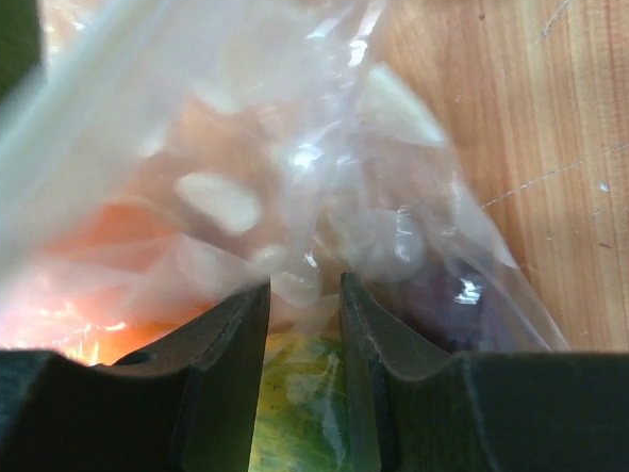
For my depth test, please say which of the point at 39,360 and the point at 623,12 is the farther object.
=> the point at 623,12
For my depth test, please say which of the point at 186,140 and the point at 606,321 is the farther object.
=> the point at 186,140
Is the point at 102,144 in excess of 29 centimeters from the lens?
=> no
